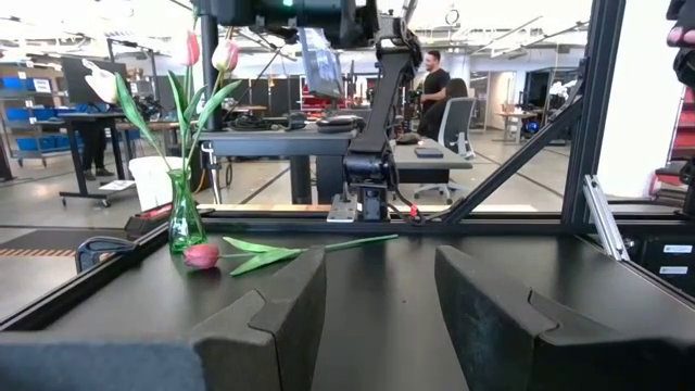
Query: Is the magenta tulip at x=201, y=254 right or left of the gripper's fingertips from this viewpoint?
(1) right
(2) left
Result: 2
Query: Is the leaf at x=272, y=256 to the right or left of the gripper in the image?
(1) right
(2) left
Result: 2
